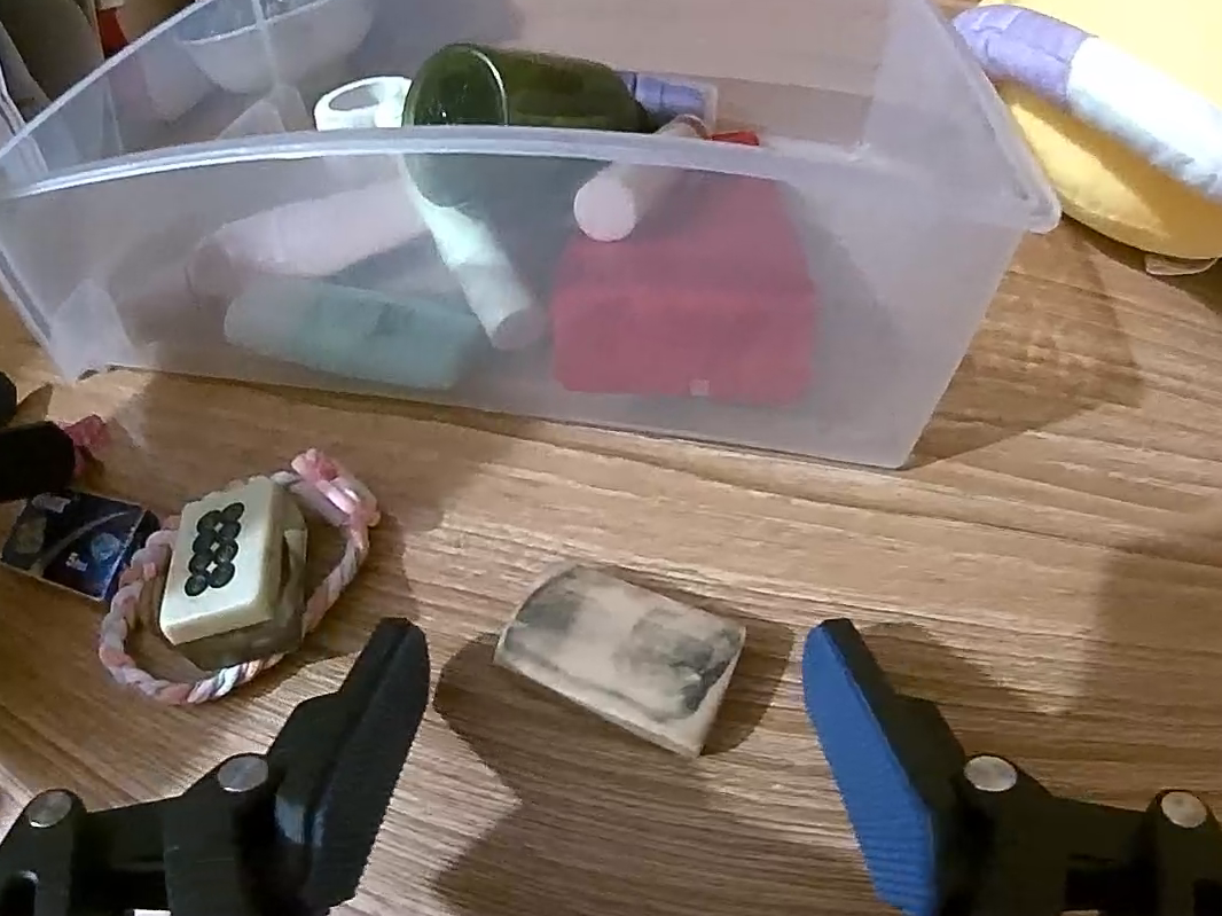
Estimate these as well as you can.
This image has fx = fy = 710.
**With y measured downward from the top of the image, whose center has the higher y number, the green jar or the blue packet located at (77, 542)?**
the blue packet

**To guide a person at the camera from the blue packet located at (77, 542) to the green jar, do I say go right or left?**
right

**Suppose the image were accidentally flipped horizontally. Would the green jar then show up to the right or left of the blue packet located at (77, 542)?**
left

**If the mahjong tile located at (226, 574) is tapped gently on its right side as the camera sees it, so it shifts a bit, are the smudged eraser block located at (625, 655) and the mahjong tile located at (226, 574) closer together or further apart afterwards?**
further apart

